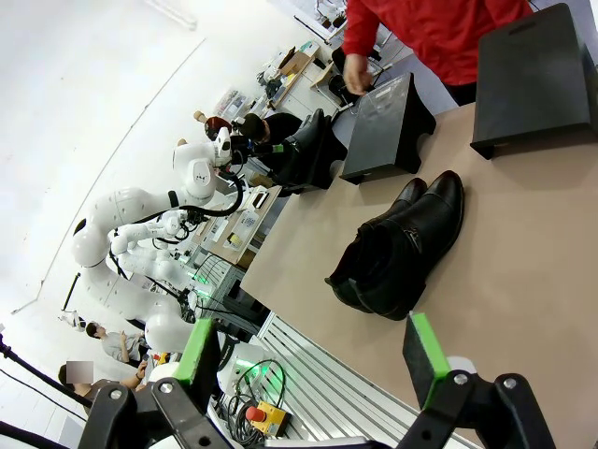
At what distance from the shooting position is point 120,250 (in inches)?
72.41

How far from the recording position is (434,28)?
27.09 inches

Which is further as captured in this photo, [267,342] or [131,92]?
[131,92]

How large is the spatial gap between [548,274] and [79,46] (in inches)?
214.80

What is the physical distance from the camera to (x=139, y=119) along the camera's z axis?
13.675ft

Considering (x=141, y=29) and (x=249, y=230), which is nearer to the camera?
(x=249, y=230)

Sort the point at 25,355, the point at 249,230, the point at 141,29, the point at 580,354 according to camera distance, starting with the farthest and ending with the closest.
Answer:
the point at 141,29, the point at 25,355, the point at 249,230, the point at 580,354

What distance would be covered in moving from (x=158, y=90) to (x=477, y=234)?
484.3 centimetres

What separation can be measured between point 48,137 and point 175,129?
73.62 inches

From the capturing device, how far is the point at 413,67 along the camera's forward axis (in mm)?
3291

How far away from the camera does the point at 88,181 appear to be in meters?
3.92

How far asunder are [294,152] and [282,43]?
15.658 ft

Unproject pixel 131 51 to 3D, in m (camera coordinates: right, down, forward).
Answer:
(-2.421, -2.573, 3.971)

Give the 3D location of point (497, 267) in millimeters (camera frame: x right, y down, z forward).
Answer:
(264, 49, 398)

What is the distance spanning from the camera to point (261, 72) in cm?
479.1

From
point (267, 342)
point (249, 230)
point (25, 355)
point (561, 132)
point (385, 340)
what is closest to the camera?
point (561, 132)

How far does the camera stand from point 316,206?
105.5 centimetres

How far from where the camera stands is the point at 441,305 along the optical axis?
1.469 feet

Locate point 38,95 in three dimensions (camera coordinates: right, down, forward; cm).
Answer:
(-361.8, -187.4, 341.8)

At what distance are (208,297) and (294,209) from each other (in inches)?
42.80

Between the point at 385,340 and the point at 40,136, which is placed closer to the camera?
the point at 385,340

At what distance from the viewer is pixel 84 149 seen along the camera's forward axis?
3.86 meters

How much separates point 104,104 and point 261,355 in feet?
14.46
